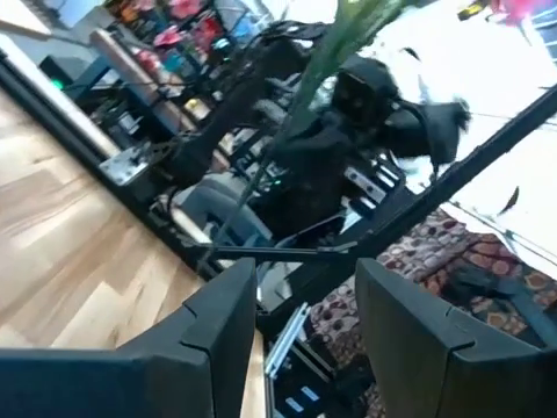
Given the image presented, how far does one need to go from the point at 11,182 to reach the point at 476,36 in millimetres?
3931

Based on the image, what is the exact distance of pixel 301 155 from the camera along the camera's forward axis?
341mm

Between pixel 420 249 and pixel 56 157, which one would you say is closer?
pixel 56 157

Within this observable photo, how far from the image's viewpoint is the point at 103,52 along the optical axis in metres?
1.499

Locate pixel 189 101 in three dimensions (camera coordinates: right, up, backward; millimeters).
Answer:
(-414, 500, -1753)

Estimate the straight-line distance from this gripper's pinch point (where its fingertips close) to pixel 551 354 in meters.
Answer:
0.070

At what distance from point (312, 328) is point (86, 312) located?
319.3 cm

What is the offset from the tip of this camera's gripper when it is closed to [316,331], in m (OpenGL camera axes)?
(0.324, -1.066, -3.216)

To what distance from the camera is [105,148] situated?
0.723 m

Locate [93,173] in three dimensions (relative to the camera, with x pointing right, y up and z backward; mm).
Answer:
(-317, 61, -641)

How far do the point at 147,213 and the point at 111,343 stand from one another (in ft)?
0.969

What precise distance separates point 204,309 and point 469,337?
47 mm

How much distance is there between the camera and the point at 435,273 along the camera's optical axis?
2.778 metres

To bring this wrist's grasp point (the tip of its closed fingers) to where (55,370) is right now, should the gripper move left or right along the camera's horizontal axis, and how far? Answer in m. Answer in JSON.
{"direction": "left", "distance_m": 0.030}

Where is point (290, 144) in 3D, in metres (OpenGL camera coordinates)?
(0.011, 0.058, -0.340)

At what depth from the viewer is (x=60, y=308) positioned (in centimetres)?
39.3

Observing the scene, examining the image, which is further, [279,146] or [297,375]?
[297,375]

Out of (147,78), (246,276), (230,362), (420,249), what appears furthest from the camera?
(420,249)

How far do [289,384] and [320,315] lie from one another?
9.208 ft

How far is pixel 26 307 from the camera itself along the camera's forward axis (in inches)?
14.16

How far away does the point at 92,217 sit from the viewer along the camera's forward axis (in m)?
0.554

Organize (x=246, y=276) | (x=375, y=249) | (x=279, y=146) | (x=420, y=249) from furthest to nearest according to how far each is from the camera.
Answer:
(x=420, y=249) > (x=375, y=249) > (x=279, y=146) > (x=246, y=276)

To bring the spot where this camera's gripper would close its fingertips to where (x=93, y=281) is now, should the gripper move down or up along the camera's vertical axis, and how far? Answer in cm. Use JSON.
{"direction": "down", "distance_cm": 7.0}

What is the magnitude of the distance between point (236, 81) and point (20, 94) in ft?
1.145

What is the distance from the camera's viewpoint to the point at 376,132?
0.370 metres

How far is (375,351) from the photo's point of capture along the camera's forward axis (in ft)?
0.298
